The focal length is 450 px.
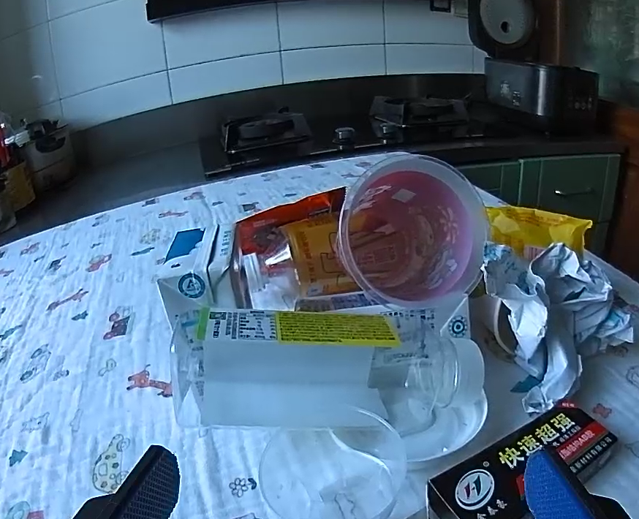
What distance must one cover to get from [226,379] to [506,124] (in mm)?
1159

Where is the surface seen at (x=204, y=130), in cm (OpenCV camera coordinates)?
(-33.2, -37.8, 124.0)

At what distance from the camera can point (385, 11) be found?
4.071 feet

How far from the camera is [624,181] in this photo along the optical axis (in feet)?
3.604

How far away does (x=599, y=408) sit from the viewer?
0.238 m

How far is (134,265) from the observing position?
49.9cm

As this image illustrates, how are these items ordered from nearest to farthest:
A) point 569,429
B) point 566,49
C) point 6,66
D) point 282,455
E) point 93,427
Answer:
point 569,429
point 282,455
point 93,427
point 6,66
point 566,49

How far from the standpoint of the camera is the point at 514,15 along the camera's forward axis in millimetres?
1145

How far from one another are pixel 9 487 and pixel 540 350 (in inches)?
14.28

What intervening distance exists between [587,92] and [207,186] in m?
0.977

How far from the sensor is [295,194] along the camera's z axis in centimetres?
64.5

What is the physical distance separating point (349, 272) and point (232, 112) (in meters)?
1.126

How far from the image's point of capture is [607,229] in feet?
3.770

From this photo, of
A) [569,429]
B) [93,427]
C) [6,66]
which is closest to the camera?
[569,429]

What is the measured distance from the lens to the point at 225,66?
120.2 cm

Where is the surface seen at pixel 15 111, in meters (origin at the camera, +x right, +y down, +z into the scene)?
(-0.877, -0.461, 1.042)

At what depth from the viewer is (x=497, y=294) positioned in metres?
0.238

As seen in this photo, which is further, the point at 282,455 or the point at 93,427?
the point at 93,427

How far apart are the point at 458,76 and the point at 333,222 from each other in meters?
1.268

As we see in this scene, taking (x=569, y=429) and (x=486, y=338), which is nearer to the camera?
(x=569, y=429)

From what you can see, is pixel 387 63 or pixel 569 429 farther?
pixel 387 63

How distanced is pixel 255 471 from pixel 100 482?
101mm

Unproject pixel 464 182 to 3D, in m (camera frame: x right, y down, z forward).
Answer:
(0.085, -0.047, 0.255)
